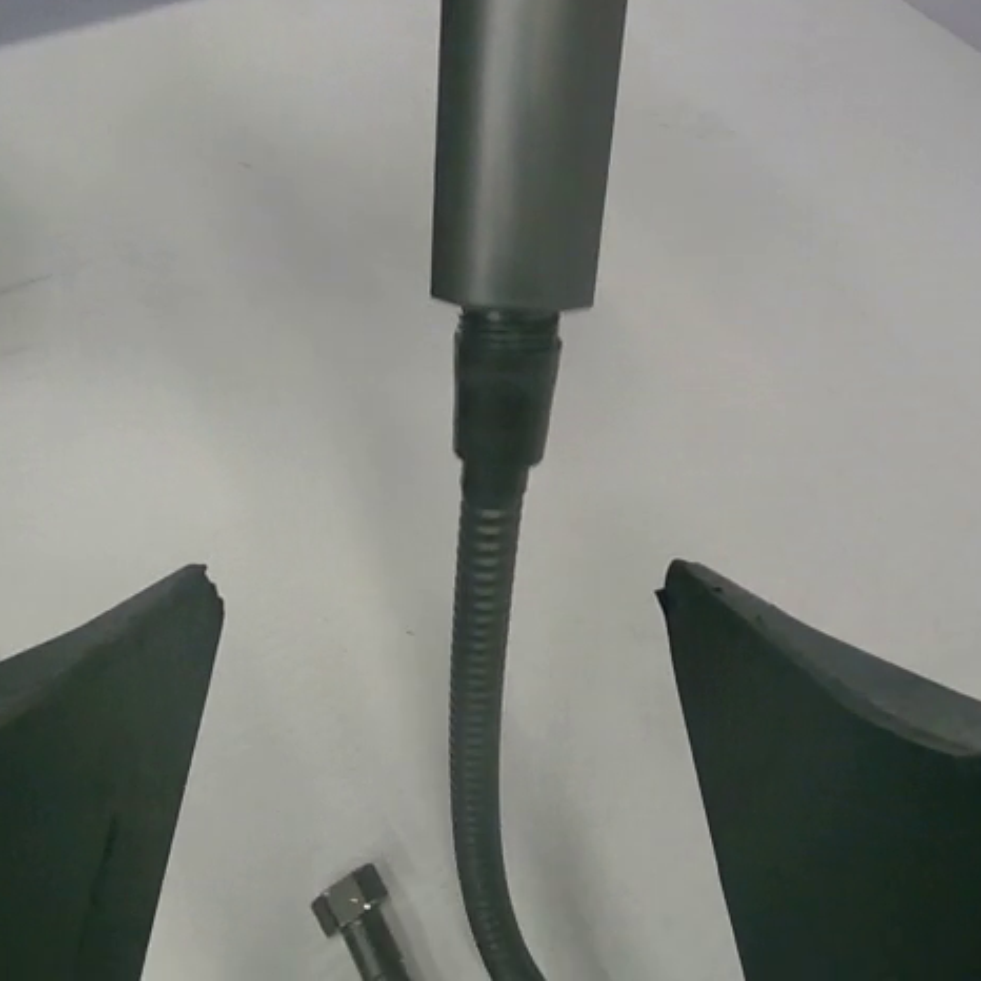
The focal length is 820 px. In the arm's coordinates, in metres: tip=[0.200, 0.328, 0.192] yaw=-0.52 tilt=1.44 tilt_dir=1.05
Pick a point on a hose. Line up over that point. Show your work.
Hose: pixel (481, 666)
Going straight down, the gripper lands at: (428, 792)
Gap right in the image ≈ 0.010 m
Gap up in the image ≈ 0.000 m
Image right, in the arm's axes = (cos(yaw), sin(yaw)) = (cos(-0.52), sin(-0.52)) = (0.868, -0.497)
Image up, in the arm's axes = (-sin(yaw), cos(yaw)) = (0.497, 0.868)
Move = gap right × image right + gap up × image up = 0.010 × (0.868, -0.497) + 0.000 × (0.497, 0.868) = (0.009, -0.005) m
Target = tip + move = (0.200, 0.328) + (0.009, -0.005) = (0.209, 0.323) m
Length of the move = √(0.009² + (-0.005)²) = 0.010 m
Lined up to begin with (within 0.02 m)? 0.010 < 0.02, so yes
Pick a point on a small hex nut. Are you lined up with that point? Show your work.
Small hex nut: pixel (348, 899)
Going straight down, the gripper lands at: (428, 792)
Gap right in the image ≈ -0.026 m
Gap up in the image ≈ -0.038 m
Image right, in the arm's axes = (cos(yaw), sin(yaw)) = (cos(-0.52), sin(-0.52)) = (0.868, -0.497)
Image up, in the arm's axes = (-sin(yaw), cos(yaw)) = (0.497, 0.868)
Move = gap right × image right + gap up × image up = -0.026 × (0.868, -0.497) + (-0.038) × (0.497, 0.868) = (-0.041, -0.020) m
Target = tip + move = (0.200, 0.328) + (-0.041, -0.020) = (0.159, 0.308) m
Length of the move = √((-0.041)² + (-0.020)²) = 0.046 m
Lined up (within 0.02 m)? 0.046 ≥ 0.02, so no
